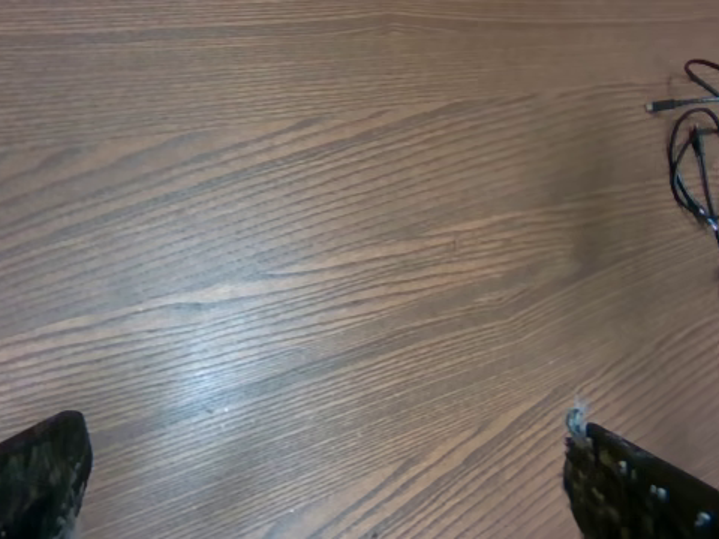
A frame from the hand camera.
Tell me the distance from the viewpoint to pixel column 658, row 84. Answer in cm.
62.7 cm or so.
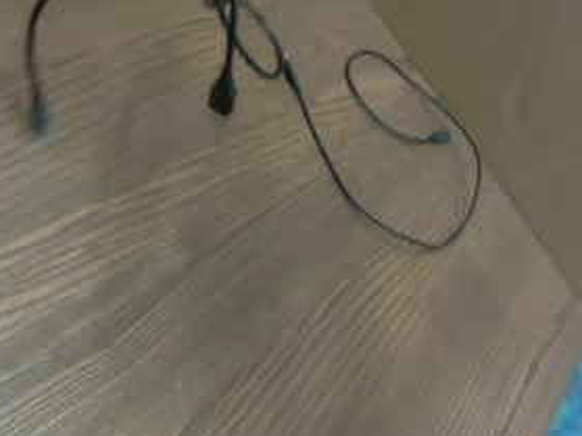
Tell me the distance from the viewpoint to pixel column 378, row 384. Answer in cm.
60.3 cm or so.
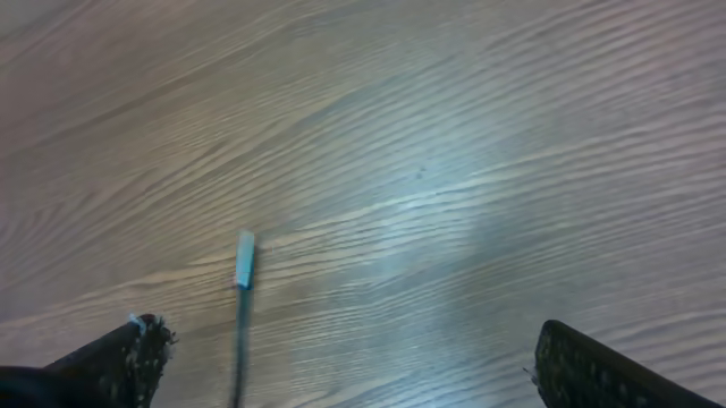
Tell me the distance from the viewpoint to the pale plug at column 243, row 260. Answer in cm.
39.6 cm or so.
